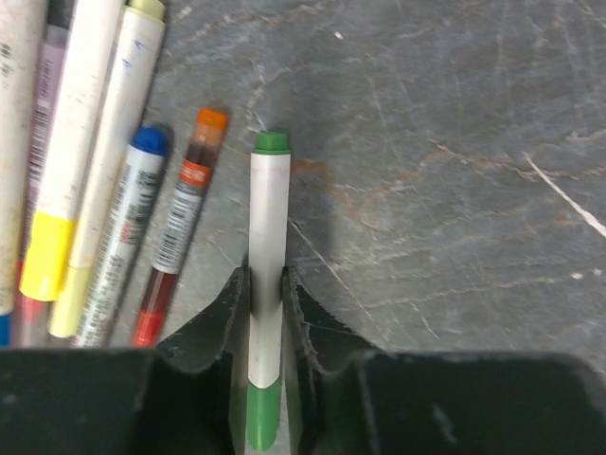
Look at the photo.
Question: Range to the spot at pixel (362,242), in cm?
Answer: 15.1

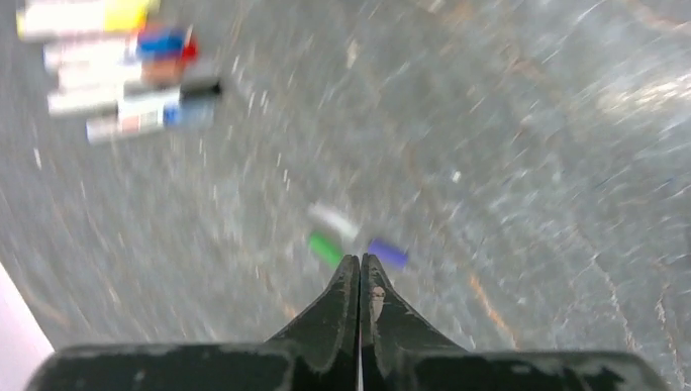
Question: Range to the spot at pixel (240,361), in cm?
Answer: 3.4

